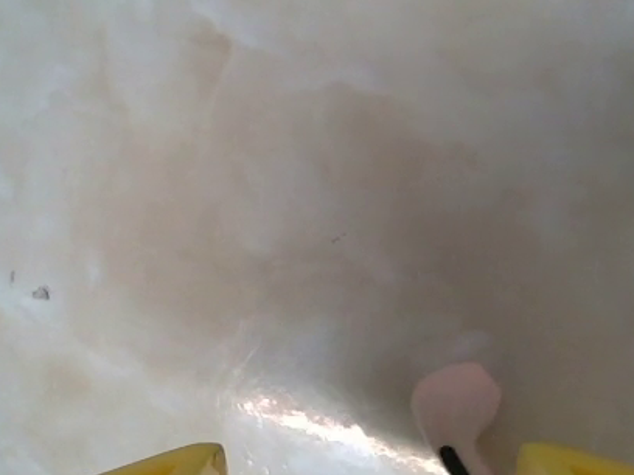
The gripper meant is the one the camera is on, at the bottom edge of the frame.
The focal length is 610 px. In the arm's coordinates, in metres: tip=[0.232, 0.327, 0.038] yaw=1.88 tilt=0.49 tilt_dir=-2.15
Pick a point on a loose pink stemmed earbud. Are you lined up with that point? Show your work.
Loose pink stemmed earbud: at (459, 410)
Spot straight below the gripper: (415, 414)
Offset right in the picture ≈ 0.008 m
Offset up in the picture ≈ 0.002 m
Picture right, in the arm's axes = (cos(yaw), sin(yaw)) = (cos(1.88), sin(1.88)) = (-0.304, 0.953)
Picture up, in the arm's axes = (-sin(yaw), cos(yaw)) = (-0.953, -0.304)
Move = offset right · picture right + offset up · picture up = 0.008 · (-0.304, 0.953) + 0.002 · (-0.953, -0.304) = (-0.004, 0.007) m
New position = tip + move = (0.232, 0.327) + (-0.004, 0.007) = (0.228, 0.334) m
Length of the move = √((-0.004)² + 0.007²) = 0.008 m
Lined up (within 0.02 m)? 0.008 < 0.02, so yes
